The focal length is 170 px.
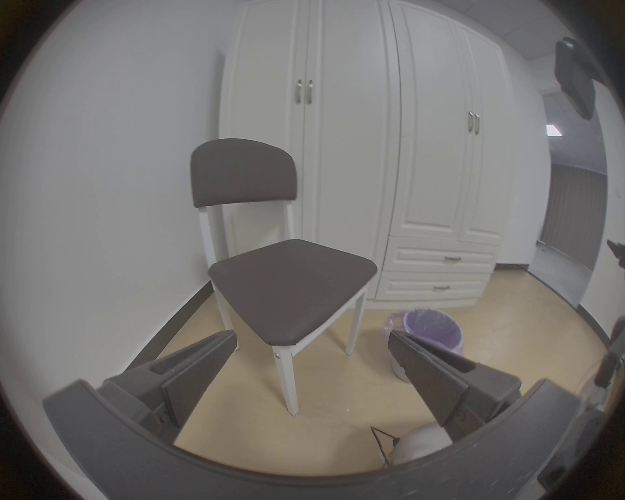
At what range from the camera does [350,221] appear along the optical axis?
72.8 centimetres

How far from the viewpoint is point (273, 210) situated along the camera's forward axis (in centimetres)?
73.1

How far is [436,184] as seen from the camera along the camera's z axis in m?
0.621

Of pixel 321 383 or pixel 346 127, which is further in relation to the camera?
pixel 346 127

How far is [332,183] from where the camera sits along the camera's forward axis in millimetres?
673

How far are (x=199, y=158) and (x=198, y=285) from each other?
2.499 feet

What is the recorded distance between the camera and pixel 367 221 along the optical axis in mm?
720

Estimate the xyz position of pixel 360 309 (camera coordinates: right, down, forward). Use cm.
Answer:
(16.2, 19.9, 54.5)

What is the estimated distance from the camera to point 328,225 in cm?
74.5

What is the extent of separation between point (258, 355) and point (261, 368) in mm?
65

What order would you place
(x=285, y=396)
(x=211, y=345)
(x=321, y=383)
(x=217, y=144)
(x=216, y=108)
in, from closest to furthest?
(x=211, y=345) → (x=285, y=396) → (x=217, y=144) → (x=321, y=383) → (x=216, y=108)

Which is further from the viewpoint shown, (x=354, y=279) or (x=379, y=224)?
(x=379, y=224)

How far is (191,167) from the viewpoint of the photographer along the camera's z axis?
371mm

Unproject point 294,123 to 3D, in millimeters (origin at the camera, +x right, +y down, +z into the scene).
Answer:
(-74, -522, 588)

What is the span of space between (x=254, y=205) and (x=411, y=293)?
93.8 cm

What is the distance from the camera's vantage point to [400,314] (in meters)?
0.558

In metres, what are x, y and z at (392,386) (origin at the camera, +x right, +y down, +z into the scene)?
(0.302, 0.513, 0.491)

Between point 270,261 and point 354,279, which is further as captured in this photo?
point 270,261

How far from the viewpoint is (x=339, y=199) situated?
0.696m

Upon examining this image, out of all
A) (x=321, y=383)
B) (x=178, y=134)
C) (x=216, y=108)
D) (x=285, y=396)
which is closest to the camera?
(x=285, y=396)

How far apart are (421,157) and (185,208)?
1.136 m

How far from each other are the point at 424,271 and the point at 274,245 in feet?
2.497

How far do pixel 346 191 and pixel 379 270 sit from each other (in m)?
0.416
